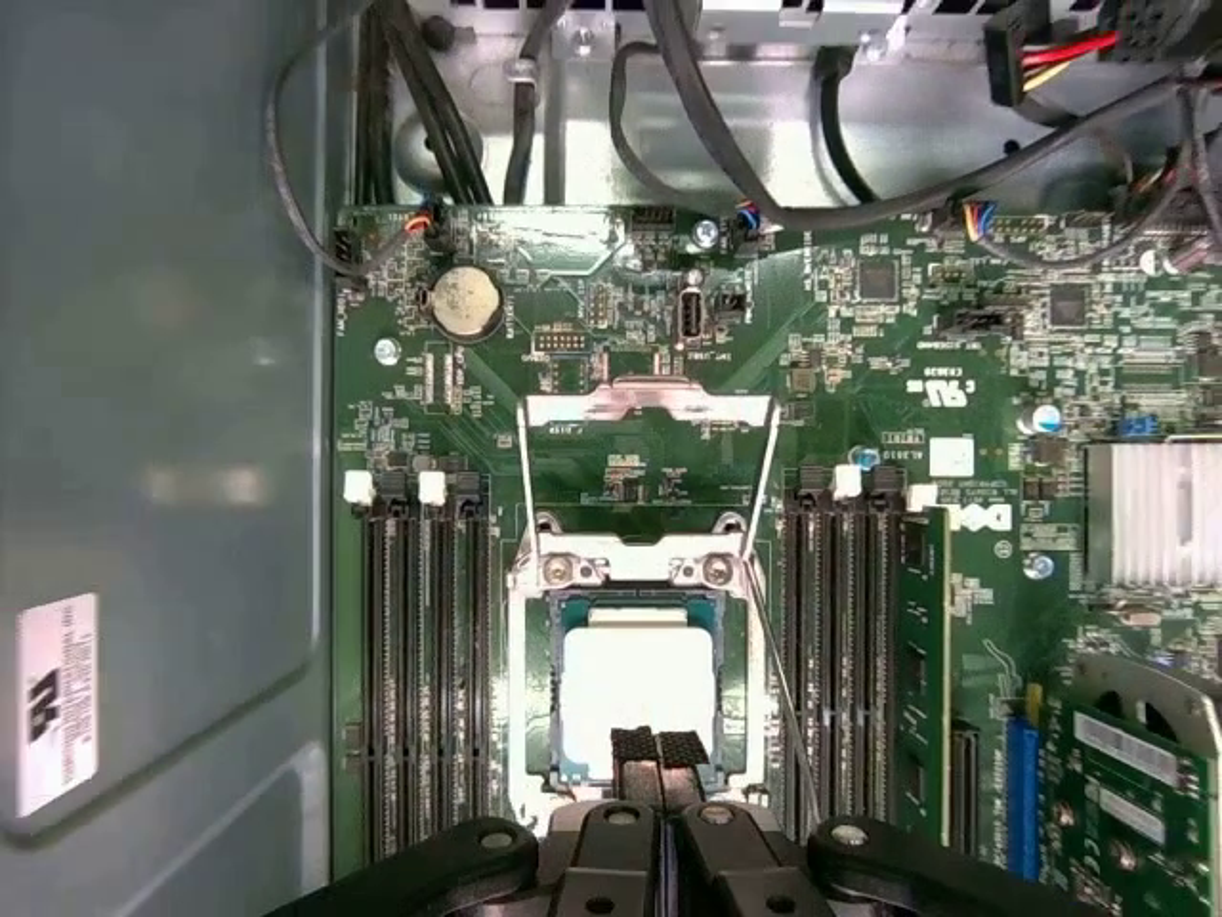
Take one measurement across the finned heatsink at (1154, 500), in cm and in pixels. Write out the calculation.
Actual size ≈ 4.2 cm
Endpoints: (1154, 442), (1154, 587)
Size in pixels = 587 - 442 = 145 px
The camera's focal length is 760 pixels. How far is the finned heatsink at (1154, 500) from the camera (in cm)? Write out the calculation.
Depth = focal length × actual size / size in pixels = 760 × 4.2 / 145 = 22.0 cm
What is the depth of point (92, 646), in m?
0.122
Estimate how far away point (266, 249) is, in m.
0.185
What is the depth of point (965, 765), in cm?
21.6
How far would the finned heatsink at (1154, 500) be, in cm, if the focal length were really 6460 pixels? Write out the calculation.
Depth = focal length × actual size / size in pixels = 6460 × 4.2 / 145 = 187.1 cm
